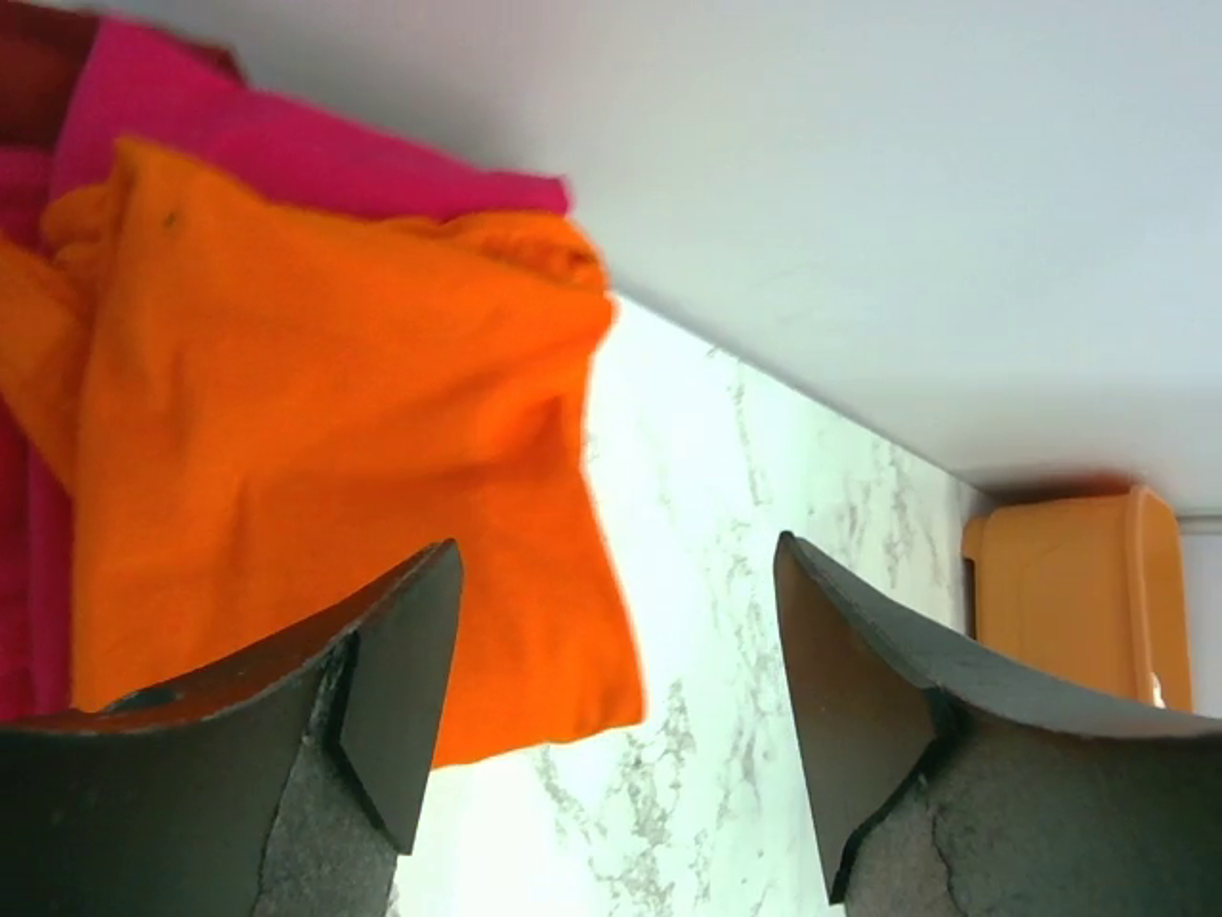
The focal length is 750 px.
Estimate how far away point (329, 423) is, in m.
0.22
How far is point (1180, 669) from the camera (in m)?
0.85
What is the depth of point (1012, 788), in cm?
5.7
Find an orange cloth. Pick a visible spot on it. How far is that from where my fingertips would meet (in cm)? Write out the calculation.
Where the fingertips would meet: at (613, 555), depth: about 14.9 cm
Orange cloth: at (319, 396), depth: about 21.8 cm
Forward = object depth - fingertip depth = 21.8 - 14.9 = 6.9 cm
Right of the fingertips: about -8.7 cm
Down from the fingertips: about -3.8 cm
Straight-line distance = sqrt(forward^2 + right^2 + down^2) = sqrt(6.9^2 + (-8.7)^2 + (-3.8)^2) = 11.7 cm
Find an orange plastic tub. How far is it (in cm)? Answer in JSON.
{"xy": [1079, 577], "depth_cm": 71.4}
